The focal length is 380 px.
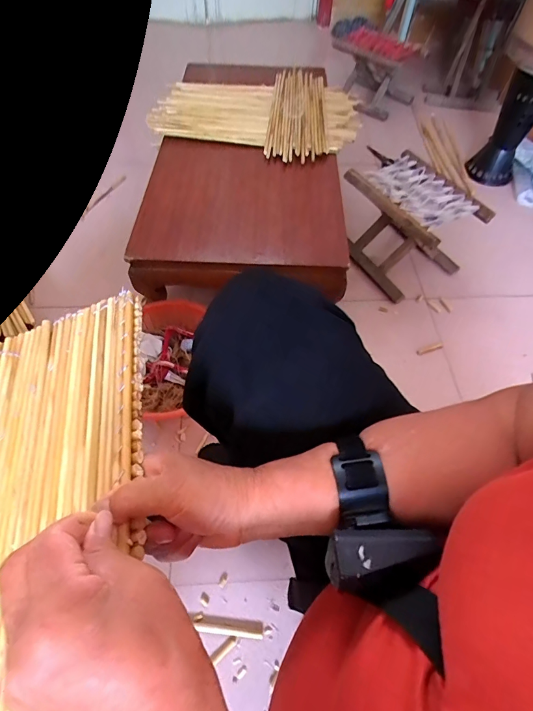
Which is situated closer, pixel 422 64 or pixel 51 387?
pixel 51 387

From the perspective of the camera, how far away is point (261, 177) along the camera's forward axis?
2.986 feet

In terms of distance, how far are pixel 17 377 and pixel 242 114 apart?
1.03 meters

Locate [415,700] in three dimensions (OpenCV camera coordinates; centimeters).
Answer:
(7.4, 17.2, 18.7)

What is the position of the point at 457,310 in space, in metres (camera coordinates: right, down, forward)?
(0.478, -0.113, 0.940)

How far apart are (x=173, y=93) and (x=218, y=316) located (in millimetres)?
1133

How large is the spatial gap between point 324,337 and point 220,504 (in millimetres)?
155

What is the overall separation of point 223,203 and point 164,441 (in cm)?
52.5

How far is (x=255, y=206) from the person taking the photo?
83.7cm

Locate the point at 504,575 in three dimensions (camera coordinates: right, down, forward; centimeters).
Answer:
(10.4, 9.6, 16.5)

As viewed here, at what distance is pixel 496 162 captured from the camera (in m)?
1.31

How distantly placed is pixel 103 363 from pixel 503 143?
1.46 meters

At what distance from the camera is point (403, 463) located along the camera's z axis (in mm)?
275

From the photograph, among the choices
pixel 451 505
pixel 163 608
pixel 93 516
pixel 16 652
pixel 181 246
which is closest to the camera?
pixel 16 652

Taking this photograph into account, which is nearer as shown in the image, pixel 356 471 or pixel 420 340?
pixel 356 471

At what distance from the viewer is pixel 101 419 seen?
297mm

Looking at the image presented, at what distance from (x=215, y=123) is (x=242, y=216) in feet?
1.34

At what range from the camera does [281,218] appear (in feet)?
2.63

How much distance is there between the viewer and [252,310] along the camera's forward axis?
1.007 feet

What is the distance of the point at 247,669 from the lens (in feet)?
1.83

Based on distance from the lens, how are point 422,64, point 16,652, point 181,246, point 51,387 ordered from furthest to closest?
point 422,64 > point 181,246 > point 51,387 > point 16,652

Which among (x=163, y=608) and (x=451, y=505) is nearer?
(x=163, y=608)

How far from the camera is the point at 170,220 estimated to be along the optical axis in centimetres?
80.2
